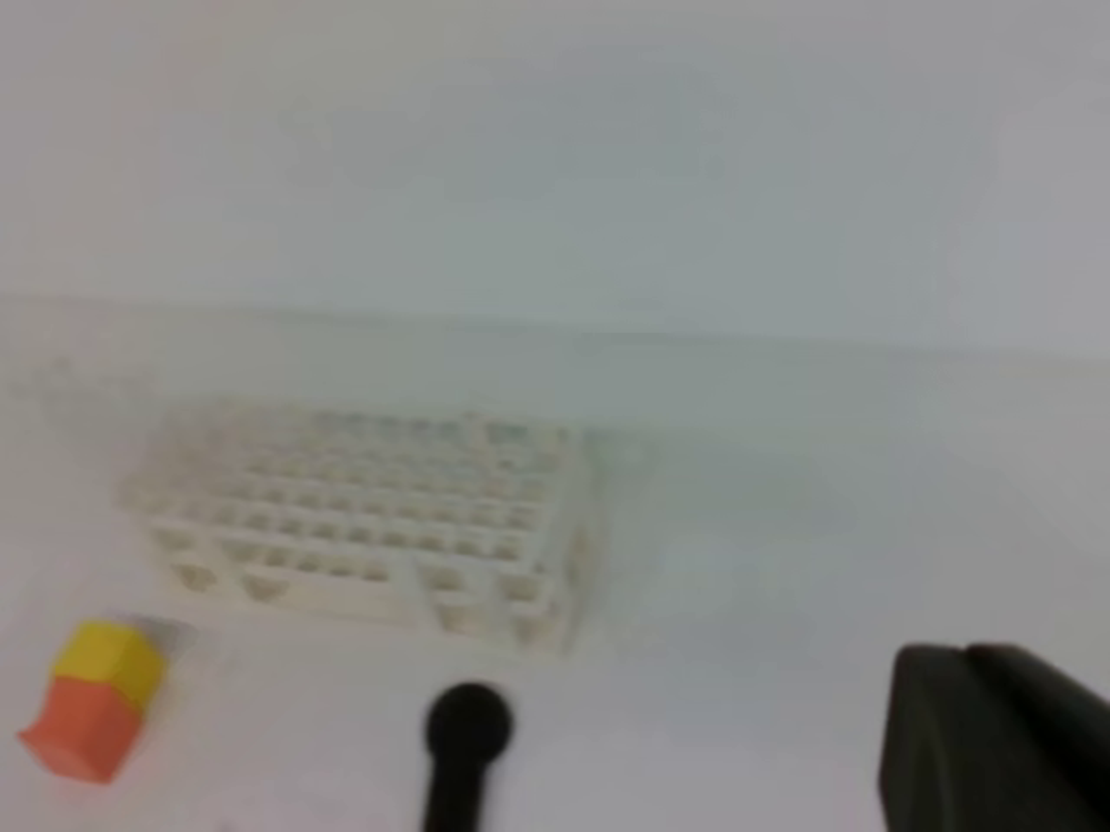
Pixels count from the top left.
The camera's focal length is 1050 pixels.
Relative to the camera, the yellow-and-orange block sits at a depth of 49.4 centimeters.
The estimated width of the yellow-and-orange block is 4.6 centimeters.
